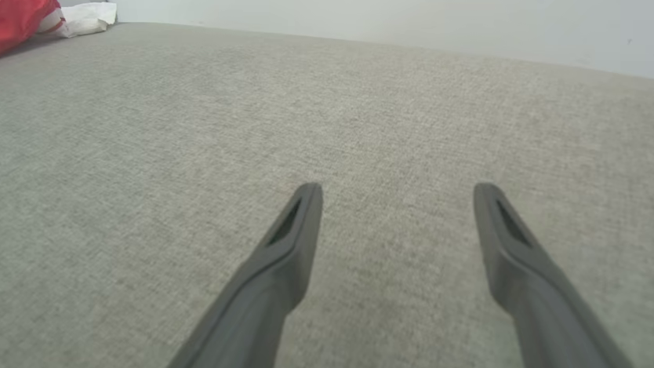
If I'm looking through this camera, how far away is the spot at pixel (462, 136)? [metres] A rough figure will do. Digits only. 0.16
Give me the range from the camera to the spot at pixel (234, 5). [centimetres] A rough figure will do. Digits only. 64
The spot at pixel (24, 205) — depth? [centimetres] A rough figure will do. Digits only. 17
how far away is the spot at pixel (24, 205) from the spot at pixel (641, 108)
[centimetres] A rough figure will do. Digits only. 28
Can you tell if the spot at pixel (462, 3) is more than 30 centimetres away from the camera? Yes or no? yes
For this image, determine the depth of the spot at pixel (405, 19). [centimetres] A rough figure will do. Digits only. 48
